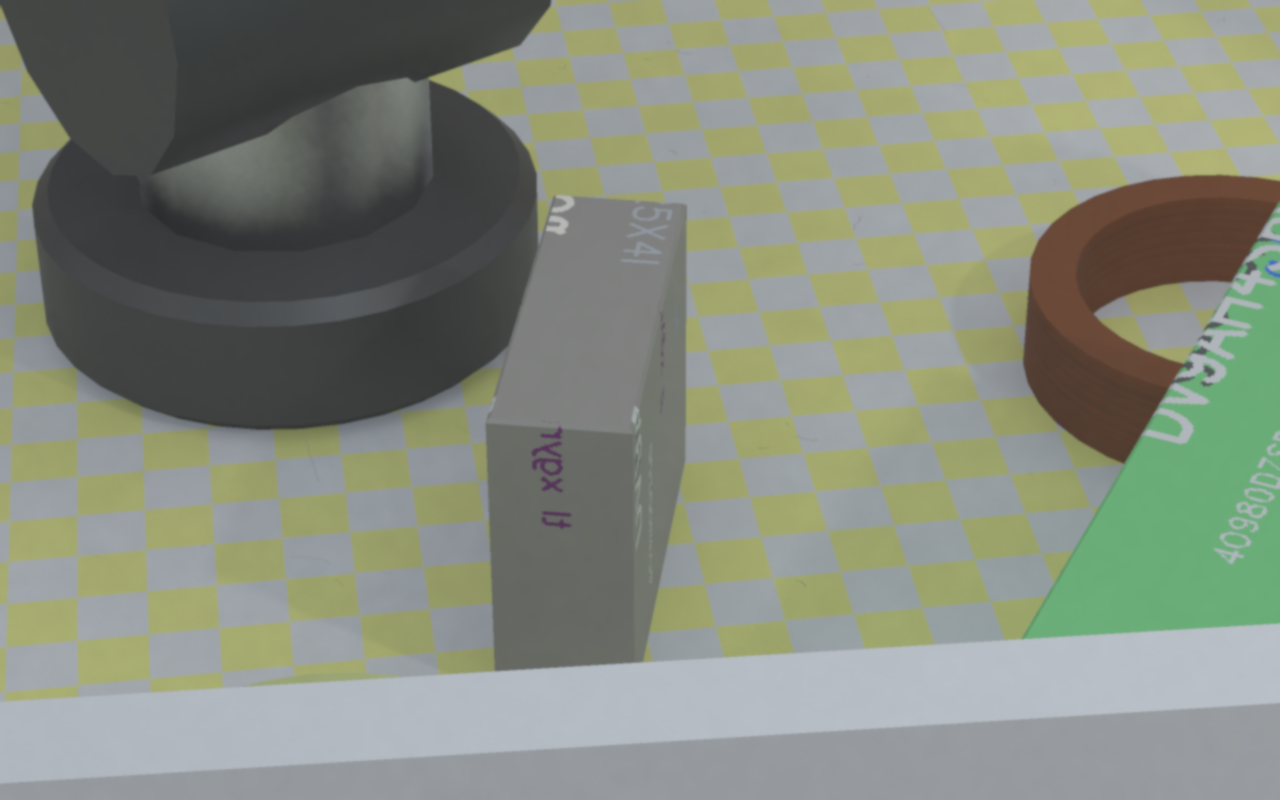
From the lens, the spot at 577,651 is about 0.67 m away.
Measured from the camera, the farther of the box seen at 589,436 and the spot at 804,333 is the spot at 804,333.
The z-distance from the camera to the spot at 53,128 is 0.87 m.
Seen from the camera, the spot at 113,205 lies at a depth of 0.77 m.
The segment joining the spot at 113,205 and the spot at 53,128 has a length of 0.11 m.
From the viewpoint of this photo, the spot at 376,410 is 0.76 m away.
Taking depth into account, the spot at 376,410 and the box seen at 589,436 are 0.13 m apart.
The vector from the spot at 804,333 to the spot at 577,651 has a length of 0.15 m.
